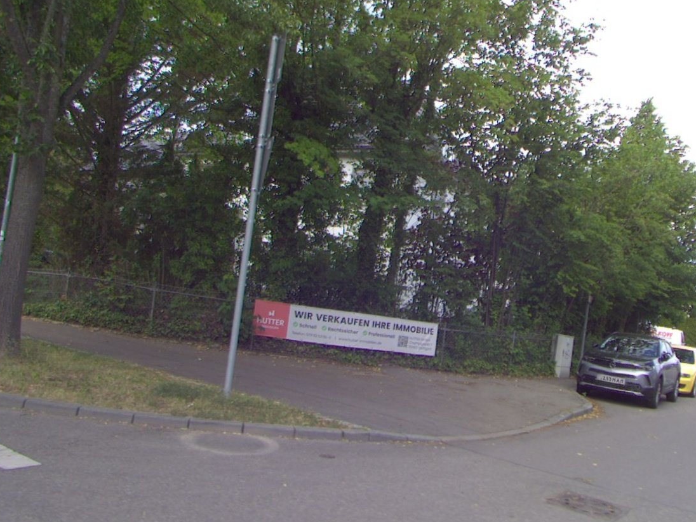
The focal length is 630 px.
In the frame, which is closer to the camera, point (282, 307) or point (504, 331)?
point (282, 307)

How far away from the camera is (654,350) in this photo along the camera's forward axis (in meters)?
14.5

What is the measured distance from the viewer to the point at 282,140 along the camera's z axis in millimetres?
12773

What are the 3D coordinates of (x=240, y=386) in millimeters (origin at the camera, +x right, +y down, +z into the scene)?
(-1448, 1658, 8776)

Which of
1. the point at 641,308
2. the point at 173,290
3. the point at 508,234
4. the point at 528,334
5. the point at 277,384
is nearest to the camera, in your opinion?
the point at 277,384

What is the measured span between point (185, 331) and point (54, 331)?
232 centimetres

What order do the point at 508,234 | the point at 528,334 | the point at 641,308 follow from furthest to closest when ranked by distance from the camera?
the point at 641,308, the point at 508,234, the point at 528,334

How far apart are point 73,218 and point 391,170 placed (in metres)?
9.00

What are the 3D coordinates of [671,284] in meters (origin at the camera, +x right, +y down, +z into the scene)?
(10.52, 0.69, 19.24)

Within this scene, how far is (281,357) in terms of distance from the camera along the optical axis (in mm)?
12832

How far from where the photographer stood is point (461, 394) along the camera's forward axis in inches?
429

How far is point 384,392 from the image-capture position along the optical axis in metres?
9.97

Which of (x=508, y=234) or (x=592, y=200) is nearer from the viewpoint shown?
(x=592, y=200)

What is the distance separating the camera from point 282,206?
12.9m

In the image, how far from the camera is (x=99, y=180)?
16843 mm

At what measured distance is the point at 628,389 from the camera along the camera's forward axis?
12.5 meters

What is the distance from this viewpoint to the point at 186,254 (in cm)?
1370

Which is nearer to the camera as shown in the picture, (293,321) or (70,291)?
(293,321)

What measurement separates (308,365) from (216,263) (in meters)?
5.37

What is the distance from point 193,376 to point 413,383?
4076mm

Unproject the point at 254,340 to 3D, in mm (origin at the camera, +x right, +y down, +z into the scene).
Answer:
(-1856, 1546, 12954)

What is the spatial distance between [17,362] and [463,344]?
29.2 feet

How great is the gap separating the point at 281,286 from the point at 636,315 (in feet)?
48.2
